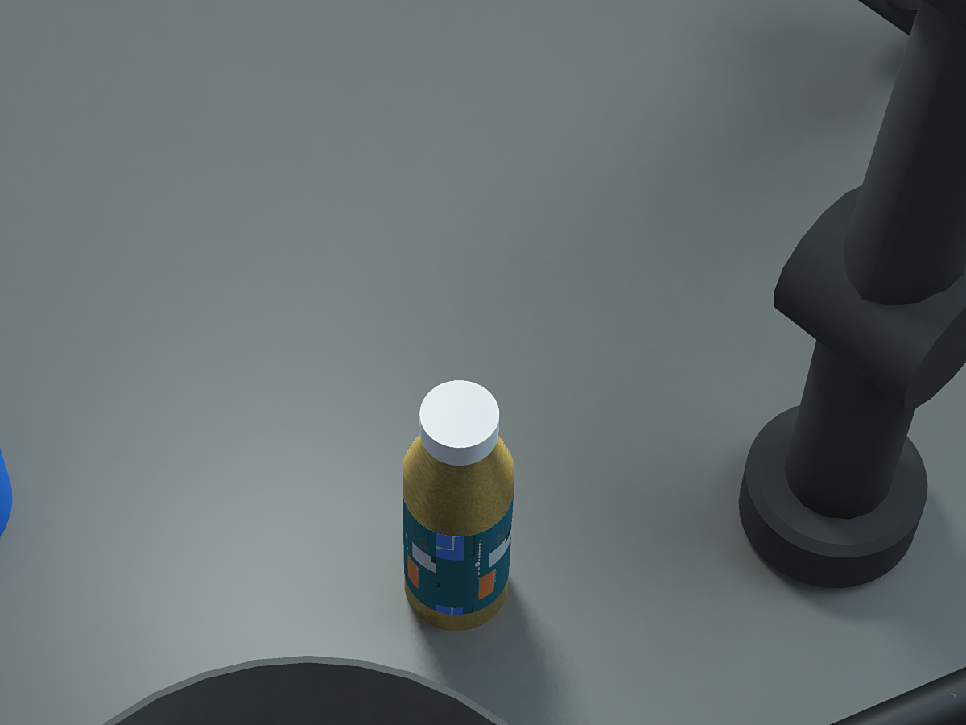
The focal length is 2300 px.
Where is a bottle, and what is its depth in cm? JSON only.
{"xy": [457, 509], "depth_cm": 88.6}
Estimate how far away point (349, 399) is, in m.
1.031
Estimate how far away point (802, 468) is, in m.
0.949
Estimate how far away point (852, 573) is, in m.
0.969
